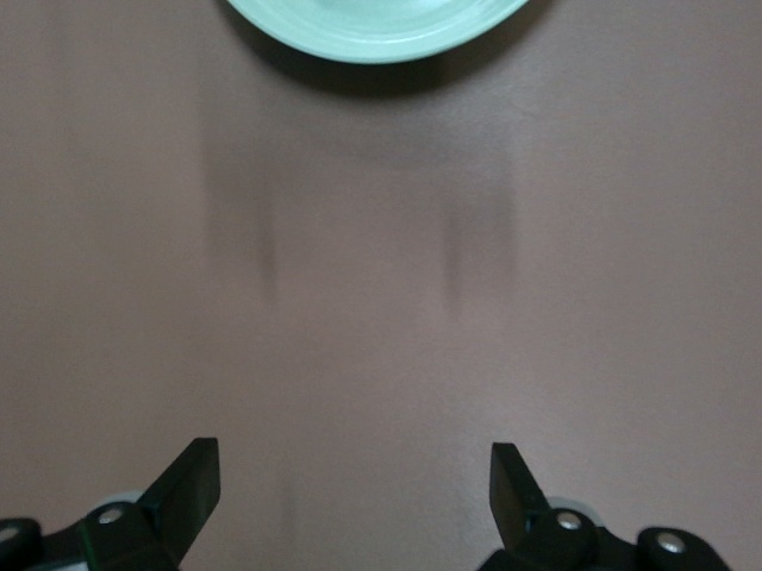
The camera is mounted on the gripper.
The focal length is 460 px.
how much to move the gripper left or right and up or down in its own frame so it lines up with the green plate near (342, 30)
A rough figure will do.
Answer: The gripper should go 0.01 m to the left and 0.18 m up.
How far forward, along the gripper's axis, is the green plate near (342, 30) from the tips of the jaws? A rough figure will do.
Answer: Looks like 0.08 m.
